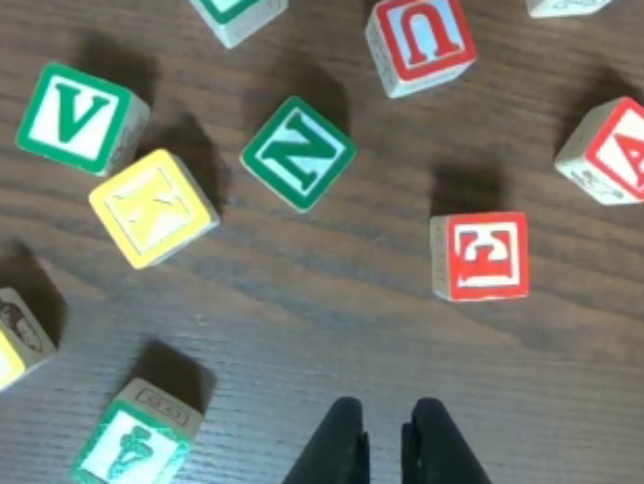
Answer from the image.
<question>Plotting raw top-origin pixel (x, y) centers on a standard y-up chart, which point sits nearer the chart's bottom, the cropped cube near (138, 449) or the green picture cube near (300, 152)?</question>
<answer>The green picture cube</answer>
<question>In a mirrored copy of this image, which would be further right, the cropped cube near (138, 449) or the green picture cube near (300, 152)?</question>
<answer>The cropped cube</answer>
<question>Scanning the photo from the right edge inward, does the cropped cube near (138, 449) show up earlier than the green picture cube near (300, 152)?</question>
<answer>No</answer>
